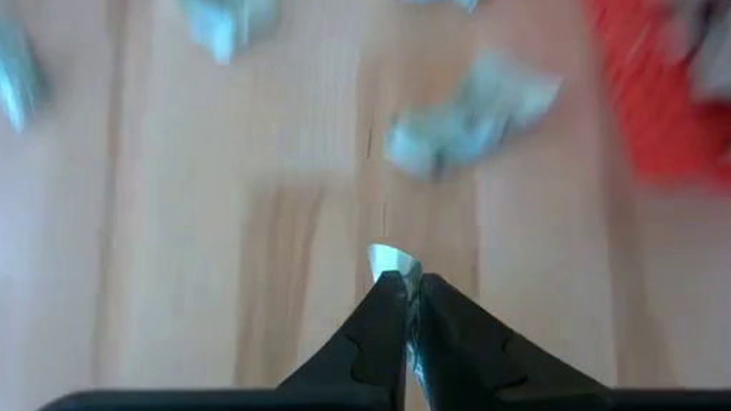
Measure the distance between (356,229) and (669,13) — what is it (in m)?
0.125

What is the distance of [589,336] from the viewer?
15.1 centimetres

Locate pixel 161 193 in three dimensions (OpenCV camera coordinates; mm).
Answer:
(-79, -5, 178)

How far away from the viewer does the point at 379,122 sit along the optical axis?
0.172 meters

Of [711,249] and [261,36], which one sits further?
[261,36]

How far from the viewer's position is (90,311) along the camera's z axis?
17.4 cm

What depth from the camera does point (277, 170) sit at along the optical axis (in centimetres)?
17.4

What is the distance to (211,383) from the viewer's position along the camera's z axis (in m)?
0.164

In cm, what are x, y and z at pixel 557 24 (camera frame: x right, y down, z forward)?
(7.1, -6.7, 17.0)

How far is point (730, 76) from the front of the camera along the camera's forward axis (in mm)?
144

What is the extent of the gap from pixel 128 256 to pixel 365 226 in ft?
0.300

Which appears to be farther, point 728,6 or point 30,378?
point 30,378

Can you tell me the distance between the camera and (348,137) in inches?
6.81

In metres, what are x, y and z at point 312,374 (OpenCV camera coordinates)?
(-0.007, 0.023, 0.061)

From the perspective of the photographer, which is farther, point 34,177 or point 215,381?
point 34,177

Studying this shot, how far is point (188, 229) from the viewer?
0.573 feet

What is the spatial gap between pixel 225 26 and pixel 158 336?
120 mm

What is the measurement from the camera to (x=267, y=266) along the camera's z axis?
6.63 inches

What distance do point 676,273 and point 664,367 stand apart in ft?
0.101

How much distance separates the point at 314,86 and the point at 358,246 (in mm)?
64

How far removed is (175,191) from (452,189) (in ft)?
0.343
